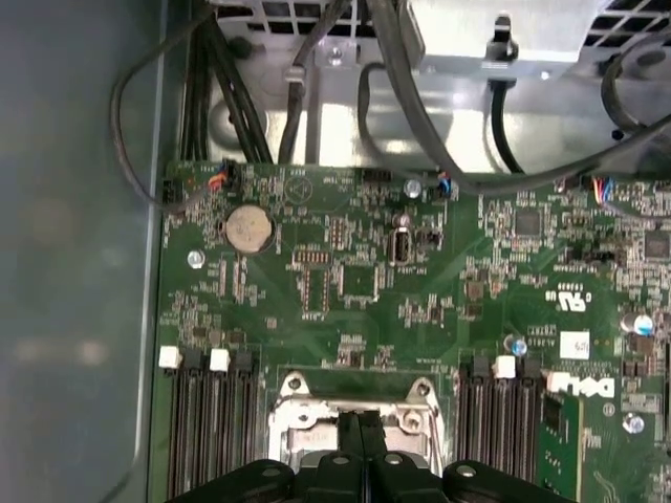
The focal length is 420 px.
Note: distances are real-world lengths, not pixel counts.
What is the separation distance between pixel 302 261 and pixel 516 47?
0.114m

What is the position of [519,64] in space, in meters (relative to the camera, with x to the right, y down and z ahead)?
(0.049, -0.050, 0.108)

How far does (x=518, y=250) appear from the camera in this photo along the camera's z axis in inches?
7.22

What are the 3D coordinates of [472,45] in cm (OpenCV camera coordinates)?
(3.5, -5.3, 10.5)

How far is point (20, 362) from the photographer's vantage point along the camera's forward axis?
10.8 centimetres

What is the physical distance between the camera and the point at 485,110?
0.198 meters

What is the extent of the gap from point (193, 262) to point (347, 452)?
0.109m

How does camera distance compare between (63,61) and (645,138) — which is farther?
(645,138)

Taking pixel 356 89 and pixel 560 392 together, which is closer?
pixel 560 392

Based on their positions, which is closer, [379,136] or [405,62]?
[405,62]

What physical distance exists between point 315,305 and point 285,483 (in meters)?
0.094

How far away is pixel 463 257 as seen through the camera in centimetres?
18.3

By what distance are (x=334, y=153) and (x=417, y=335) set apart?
0.093 m

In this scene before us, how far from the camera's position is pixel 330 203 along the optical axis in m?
0.185

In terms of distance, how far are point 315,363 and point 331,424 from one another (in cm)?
2.6

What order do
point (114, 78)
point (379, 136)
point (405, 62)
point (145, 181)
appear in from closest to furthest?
point (405, 62), point (114, 78), point (145, 181), point (379, 136)

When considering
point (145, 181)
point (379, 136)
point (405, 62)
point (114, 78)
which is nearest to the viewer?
point (405, 62)

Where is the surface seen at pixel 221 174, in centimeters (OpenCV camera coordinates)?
(-4.4, -3.2, 16.5)

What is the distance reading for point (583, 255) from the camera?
17.7cm

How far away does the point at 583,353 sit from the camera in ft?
0.595

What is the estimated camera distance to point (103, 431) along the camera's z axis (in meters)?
0.149

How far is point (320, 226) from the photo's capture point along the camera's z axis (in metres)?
0.184
